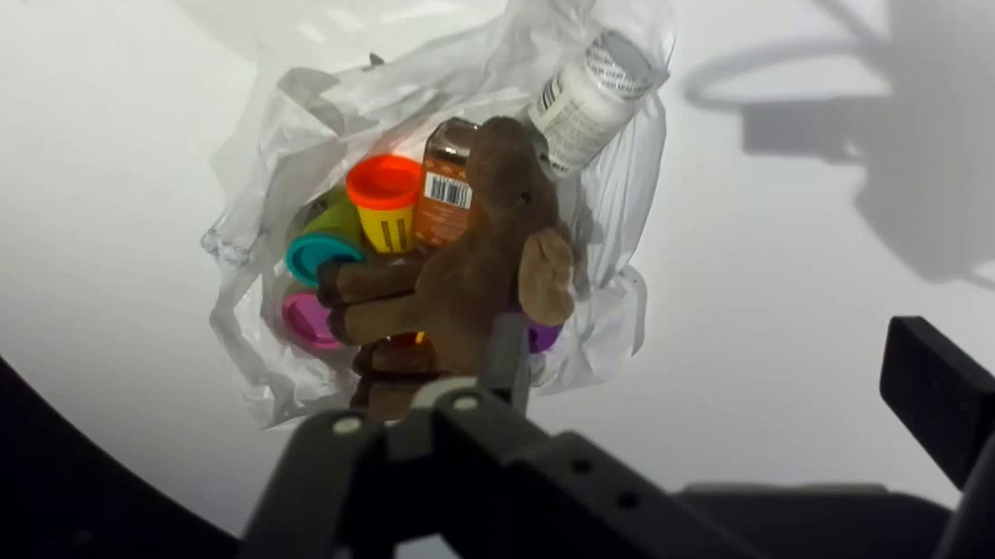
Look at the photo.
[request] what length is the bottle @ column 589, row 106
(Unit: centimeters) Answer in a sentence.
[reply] The longest side of the bottle @ column 589, row 106 is approximately 7.9 centimeters.
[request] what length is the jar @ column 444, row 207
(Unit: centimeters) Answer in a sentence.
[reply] The longest side of the jar @ column 444, row 207 is approximately 8.3 centimeters.
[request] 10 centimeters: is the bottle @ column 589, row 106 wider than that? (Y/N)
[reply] N
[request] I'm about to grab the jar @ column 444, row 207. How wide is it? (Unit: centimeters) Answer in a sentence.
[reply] The real-world width of the jar @ column 444, row 207 is close to 3.1 centimeters.
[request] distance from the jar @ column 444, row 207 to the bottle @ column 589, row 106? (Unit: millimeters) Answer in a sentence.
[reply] The bottle @ column 589, row 106 lies at a distance from the jar @ column 444, row 207 of about 116 millimeters.
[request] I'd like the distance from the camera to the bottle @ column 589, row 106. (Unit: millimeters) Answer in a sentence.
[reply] Looking through the camera, the bottle @ column 589, row 106 is about 380 millimeters away.
